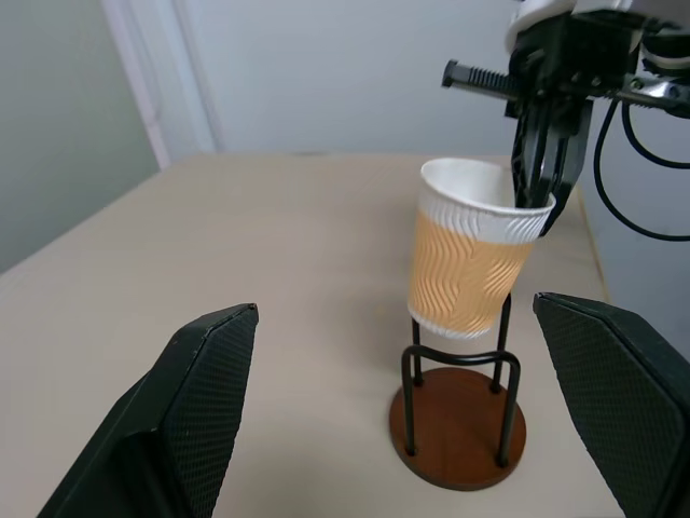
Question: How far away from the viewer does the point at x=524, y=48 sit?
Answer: approximately 240 millimetres

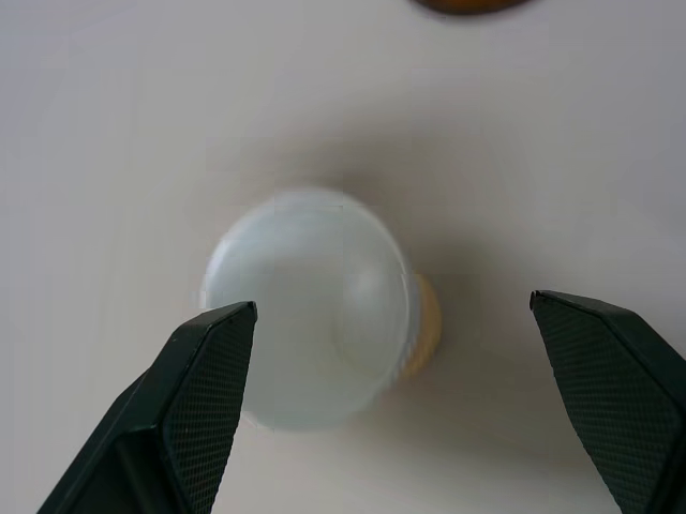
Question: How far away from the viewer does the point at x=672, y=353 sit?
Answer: approximately 67 millimetres

